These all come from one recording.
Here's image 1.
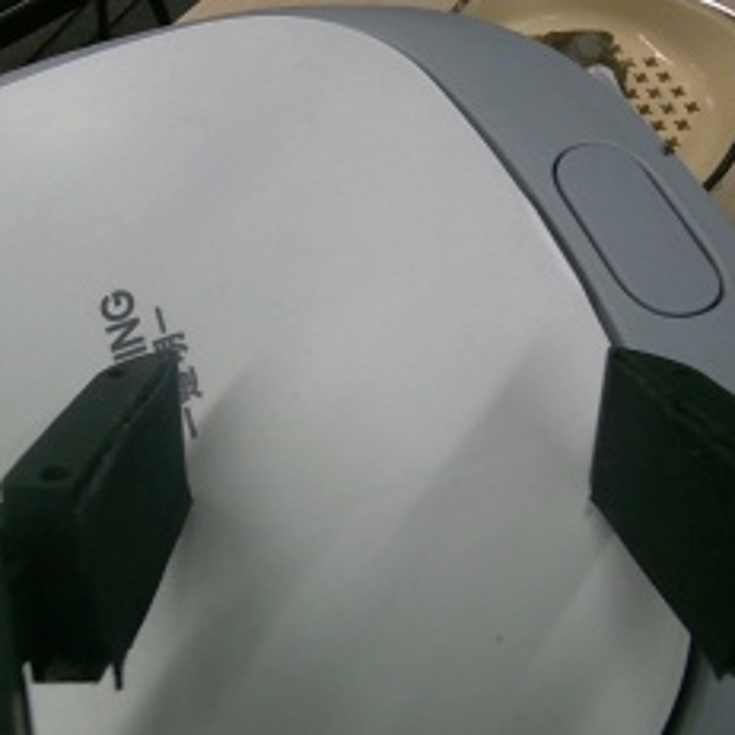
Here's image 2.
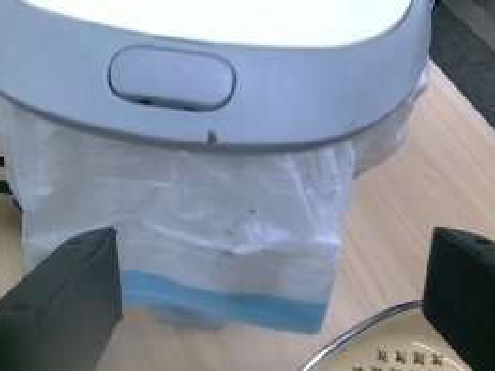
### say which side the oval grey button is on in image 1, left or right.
right

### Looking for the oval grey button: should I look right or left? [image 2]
left

